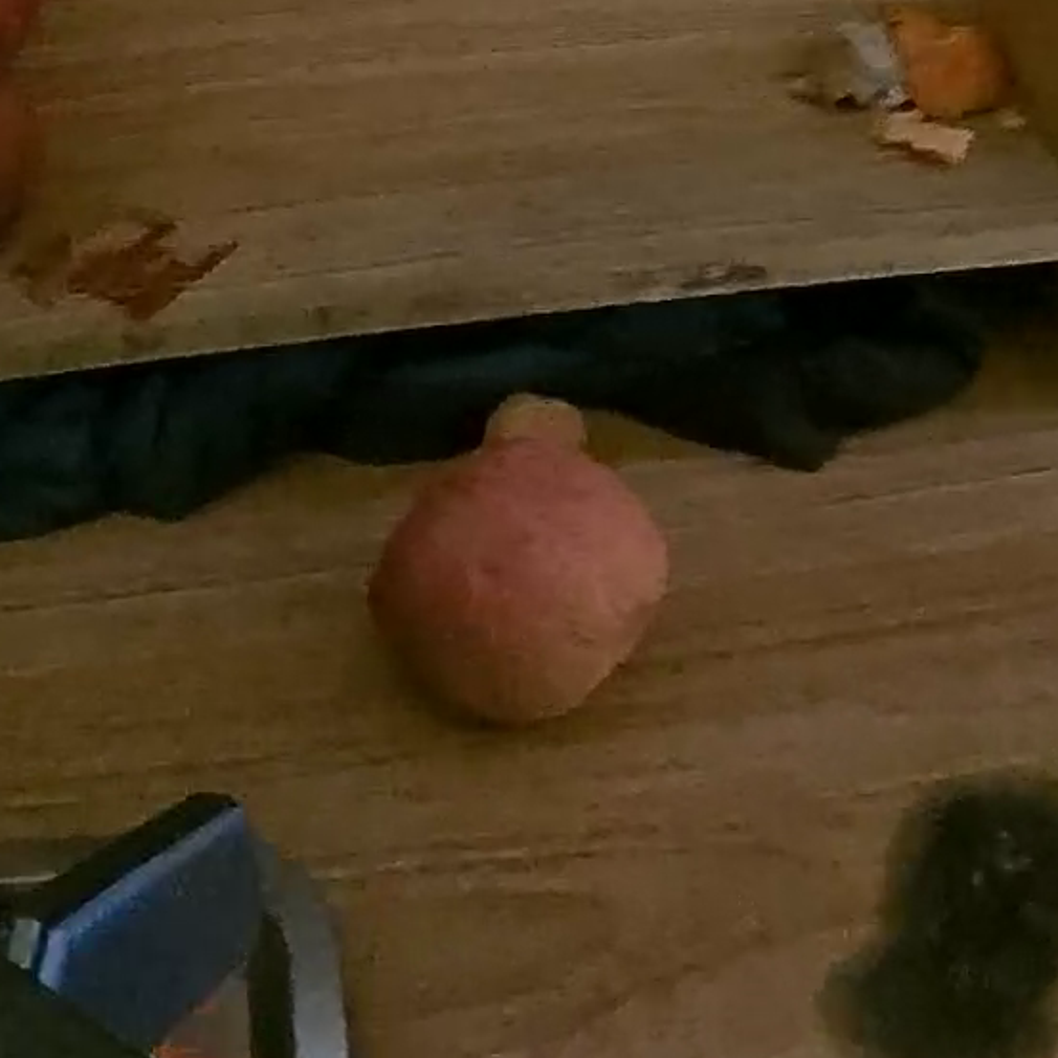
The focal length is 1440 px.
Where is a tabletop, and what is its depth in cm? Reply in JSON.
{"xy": [706, 674], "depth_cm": 35.3}
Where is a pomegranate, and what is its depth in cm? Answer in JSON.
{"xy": [525, 571], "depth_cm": 30.1}
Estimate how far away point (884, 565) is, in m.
0.386
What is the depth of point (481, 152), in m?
0.423
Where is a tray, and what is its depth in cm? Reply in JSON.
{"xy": [322, 984], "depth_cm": 26.5}
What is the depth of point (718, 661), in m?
0.356
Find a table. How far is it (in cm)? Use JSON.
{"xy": [706, 984], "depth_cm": 28.3}
